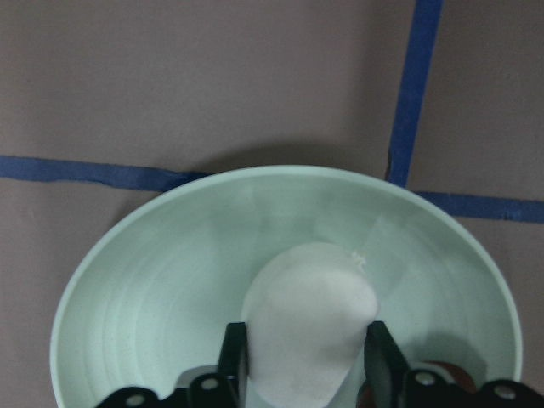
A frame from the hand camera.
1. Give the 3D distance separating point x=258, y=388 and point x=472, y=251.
About 96 millimetres
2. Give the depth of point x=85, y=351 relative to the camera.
About 174 millimetres
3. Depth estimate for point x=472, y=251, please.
About 147 millimetres
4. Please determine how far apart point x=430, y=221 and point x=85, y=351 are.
About 155 millimetres
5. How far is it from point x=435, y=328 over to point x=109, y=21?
About 187 millimetres
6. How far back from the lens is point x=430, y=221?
About 146 millimetres
